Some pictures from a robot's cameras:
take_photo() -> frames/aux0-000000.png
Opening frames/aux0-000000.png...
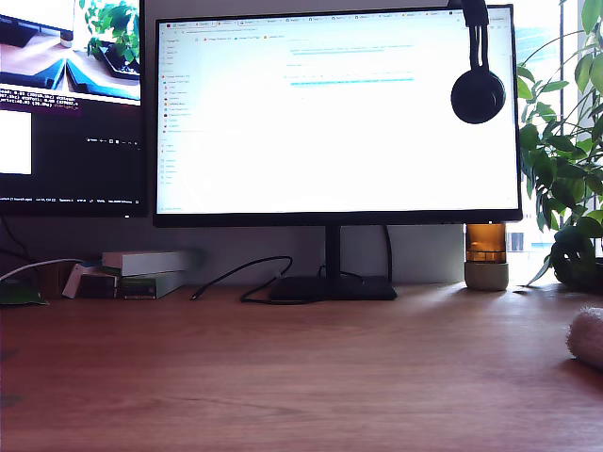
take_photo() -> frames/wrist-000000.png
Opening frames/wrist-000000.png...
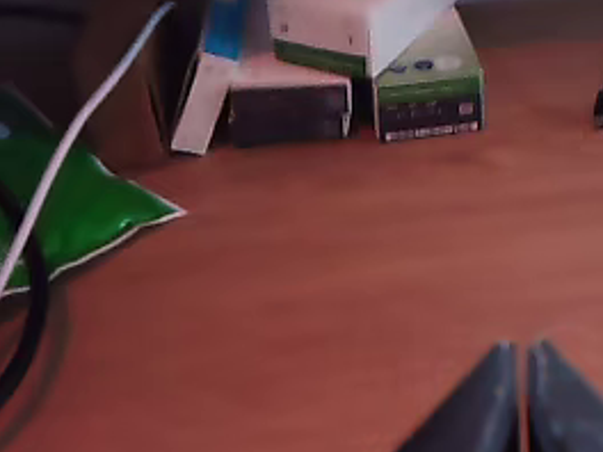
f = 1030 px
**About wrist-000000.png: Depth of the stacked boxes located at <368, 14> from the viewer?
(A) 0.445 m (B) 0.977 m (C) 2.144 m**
(A) 0.445 m

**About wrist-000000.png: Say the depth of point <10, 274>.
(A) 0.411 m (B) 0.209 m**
(A) 0.411 m

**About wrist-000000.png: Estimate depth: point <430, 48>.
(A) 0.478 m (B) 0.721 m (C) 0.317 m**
(A) 0.478 m

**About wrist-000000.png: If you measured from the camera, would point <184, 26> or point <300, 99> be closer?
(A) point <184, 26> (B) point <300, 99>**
(B) point <300, 99>

